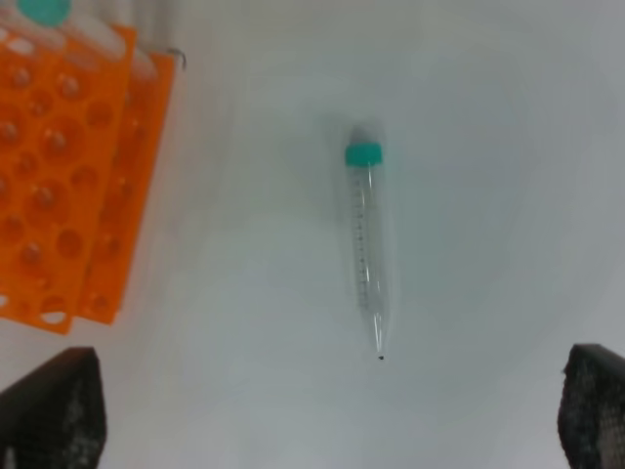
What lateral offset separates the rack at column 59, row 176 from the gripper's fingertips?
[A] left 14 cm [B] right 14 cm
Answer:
A
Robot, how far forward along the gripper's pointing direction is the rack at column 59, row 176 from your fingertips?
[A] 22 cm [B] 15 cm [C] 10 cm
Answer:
A
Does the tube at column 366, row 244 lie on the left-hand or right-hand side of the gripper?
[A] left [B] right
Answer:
B
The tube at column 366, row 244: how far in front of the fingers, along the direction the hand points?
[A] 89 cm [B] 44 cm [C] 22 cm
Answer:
C
